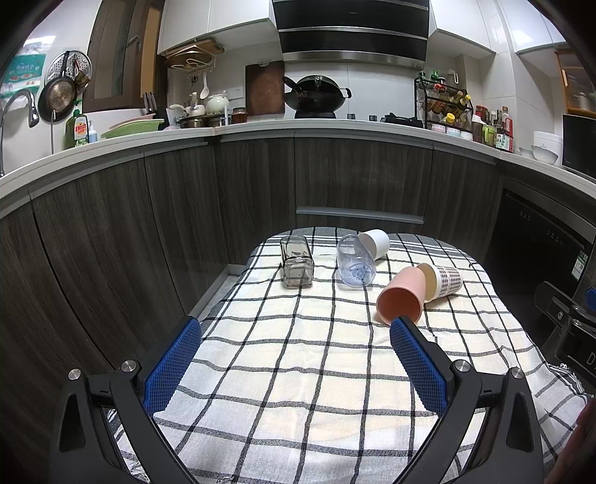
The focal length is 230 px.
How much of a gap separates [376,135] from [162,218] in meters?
0.862

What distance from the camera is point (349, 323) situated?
0.340 metres

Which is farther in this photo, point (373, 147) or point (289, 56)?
point (289, 56)

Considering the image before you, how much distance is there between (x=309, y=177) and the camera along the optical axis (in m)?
0.938

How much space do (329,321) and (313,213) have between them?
717 millimetres

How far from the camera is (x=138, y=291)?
591 mm

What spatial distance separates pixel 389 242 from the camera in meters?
0.493

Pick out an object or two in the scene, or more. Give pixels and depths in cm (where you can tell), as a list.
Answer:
- plaid paper cup [443,281]: 33.8 cm
- white cup [376,242]: 46.4 cm
- checked cloth [298,372]: 26.1 cm
- pink cup [400,300]: 32.2 cm
- smoky square glass [296,261]
- clear plastic cup [354,261]

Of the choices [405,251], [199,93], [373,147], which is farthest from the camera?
[199,93]

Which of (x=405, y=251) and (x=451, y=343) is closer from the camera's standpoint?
(x=451, y=343)

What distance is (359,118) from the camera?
1.229 metres

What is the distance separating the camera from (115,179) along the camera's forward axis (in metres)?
0.455

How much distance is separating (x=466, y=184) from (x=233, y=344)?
1.075 metres

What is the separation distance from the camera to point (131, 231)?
0.547 metres

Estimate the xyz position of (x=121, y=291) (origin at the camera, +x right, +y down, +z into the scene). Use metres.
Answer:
(-0.512, 0.114, 0.519)

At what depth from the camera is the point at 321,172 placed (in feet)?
3.015

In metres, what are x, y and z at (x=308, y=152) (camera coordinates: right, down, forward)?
(0.049, -0.416, 0.885)

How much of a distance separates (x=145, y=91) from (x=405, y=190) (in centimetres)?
164.1
